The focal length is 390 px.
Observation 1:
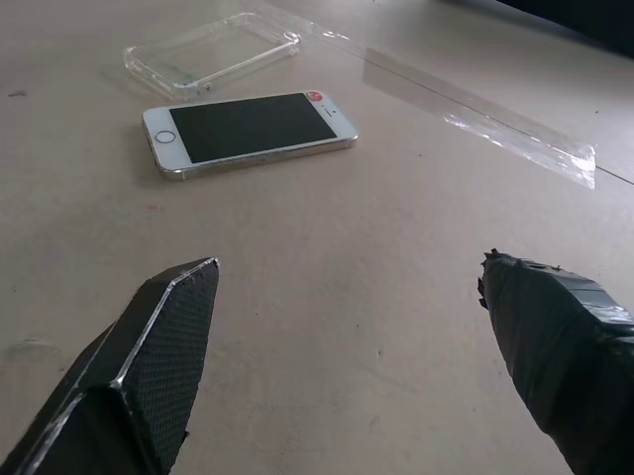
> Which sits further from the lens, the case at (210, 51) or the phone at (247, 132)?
the case
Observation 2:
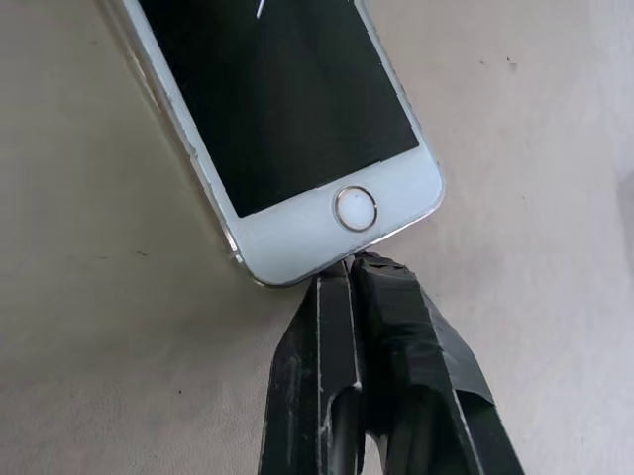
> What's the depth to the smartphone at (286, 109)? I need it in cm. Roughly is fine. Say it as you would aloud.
nine centimetres
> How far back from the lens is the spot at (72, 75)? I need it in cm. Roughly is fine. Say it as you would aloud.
eight centimetres
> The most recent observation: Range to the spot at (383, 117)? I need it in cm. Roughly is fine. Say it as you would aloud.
eleven centimetres
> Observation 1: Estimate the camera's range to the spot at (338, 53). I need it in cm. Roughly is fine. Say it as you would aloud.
thirty centimetres
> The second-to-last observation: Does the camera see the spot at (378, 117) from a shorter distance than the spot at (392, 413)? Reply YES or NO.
NO
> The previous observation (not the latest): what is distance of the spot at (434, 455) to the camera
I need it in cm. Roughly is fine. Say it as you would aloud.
thirteen centimetres
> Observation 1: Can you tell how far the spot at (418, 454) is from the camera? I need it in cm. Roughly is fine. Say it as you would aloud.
thirteen centimetres
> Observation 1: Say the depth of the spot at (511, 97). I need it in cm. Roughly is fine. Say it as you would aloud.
thirty centimetres
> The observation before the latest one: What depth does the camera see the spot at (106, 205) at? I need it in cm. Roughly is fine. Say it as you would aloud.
eighteen centimetres
